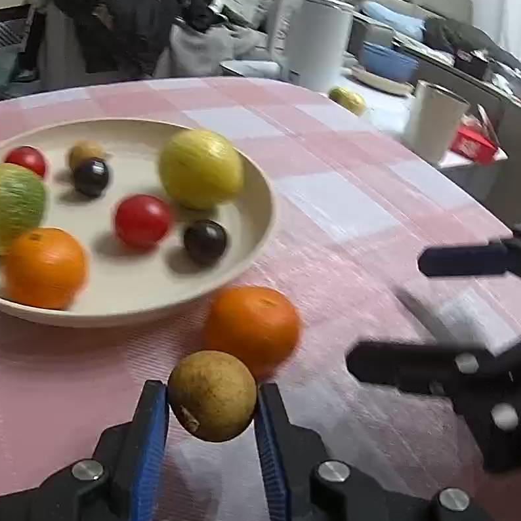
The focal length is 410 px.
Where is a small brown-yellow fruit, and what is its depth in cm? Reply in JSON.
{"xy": [212, 395], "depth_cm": 10.9}
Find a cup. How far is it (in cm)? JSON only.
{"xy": [436, 121], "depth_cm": 56.0}
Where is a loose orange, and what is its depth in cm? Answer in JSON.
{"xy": [252, 321], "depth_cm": 15.5}
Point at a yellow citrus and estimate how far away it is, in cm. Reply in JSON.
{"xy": [199, 168], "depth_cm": 21.6}
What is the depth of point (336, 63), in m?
0.770
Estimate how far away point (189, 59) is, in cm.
105.6
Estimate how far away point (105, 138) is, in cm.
28.2
